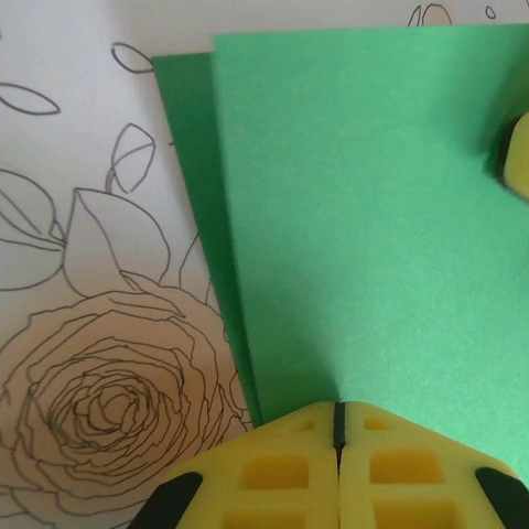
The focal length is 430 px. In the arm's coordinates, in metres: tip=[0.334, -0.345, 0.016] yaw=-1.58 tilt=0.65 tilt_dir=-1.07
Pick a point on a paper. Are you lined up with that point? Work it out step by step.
Paper: pixel (381, 243)
Going straight down, the gripper lands at: (333, 418)
Error right in the picture ~ 0.007 m
Error up in the picture ~ 0.040 m
Picture right, in the arm's axes = (cos(yaw), sin(yaw)) = (cos(-1.58), sin(-1.58)) = (-0.009, -1.000)
Picture up, in the arm's axes = (-sin(yaw), cos(yaw)) = (1.000, -0.009)
Move = error right * picture right + error up * picture up = 0.007 * (-0.009, -1.000) + 0.040 * (1.000, -0.009) = (0.040, -0.007) m
Target = tip + move = (0.334, -0.345) + (0.040, -0.007) = (0.374, -0.352) m
Distance to move = sqrt(0.040**2 + (-0.007)**2) = 0.041 m
Lined up (within 0.02 m)? 0.041 >= 0.02, so no
